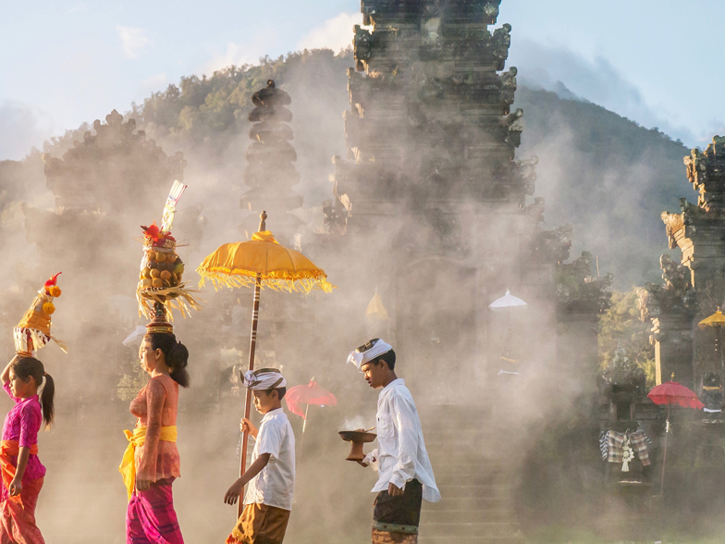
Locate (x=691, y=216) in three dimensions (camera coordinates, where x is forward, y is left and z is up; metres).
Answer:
(16.37, -6.66, 1.13)

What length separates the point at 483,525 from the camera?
13.1 m

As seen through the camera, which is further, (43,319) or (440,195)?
(440,195)

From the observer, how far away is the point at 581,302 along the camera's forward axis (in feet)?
57.2

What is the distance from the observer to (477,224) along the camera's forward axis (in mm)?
18228

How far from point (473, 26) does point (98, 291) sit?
10.5 metres

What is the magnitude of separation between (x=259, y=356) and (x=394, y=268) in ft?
12.1

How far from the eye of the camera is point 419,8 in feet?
63.7

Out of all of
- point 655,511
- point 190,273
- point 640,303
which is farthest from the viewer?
point 190,273

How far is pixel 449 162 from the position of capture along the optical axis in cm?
1843

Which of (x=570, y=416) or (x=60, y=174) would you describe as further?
(x=60, y=174)

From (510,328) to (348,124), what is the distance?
6.05 m

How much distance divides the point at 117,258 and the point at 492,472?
965 centimetres

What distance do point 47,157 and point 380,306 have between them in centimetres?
837

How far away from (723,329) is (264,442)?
42.3 feet

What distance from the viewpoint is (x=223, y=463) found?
14313mm

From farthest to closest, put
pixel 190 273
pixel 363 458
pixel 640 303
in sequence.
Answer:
pixel 190 273
pixel 640 303
pixel 363 458

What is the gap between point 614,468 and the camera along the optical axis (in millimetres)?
14520

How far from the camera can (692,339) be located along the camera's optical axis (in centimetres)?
1611

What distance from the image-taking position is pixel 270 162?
65.3 feet

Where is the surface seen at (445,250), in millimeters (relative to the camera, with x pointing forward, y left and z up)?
(17989, -1815, 476)

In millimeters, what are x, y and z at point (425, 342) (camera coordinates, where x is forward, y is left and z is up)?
(18262, -1410, -1569)

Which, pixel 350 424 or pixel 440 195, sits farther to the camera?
pixel 440 195
